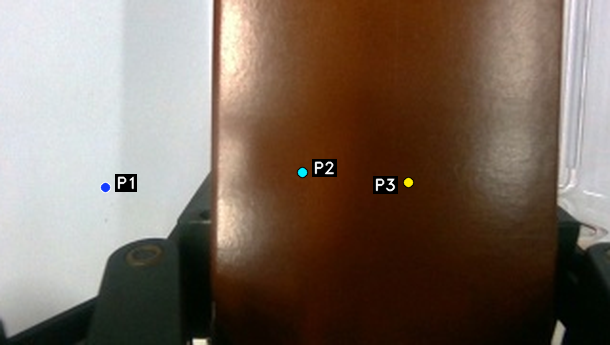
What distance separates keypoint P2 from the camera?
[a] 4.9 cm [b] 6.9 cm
b
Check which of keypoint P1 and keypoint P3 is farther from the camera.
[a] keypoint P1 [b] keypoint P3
a
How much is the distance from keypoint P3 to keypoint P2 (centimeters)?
1.8 cm.
